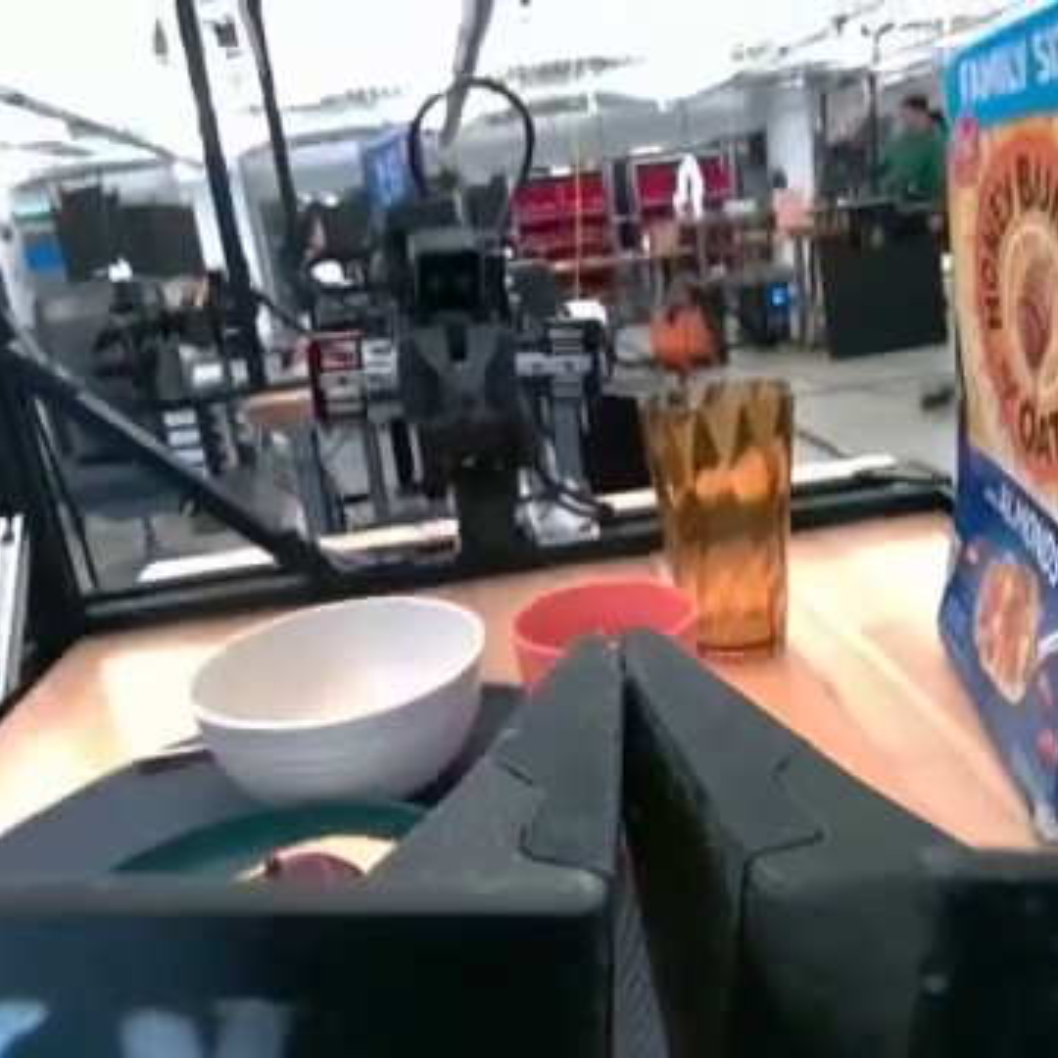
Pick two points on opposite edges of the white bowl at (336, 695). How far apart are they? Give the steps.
Real size ≈ 14.4 cm
Edges: (192, 703), (477, 695)
Size in pixels = sqrt((477 - 192)^2 + (703 - 695)^2) = 285 px
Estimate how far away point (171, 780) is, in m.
0.532
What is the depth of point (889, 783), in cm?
43.7
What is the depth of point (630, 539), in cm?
78.4
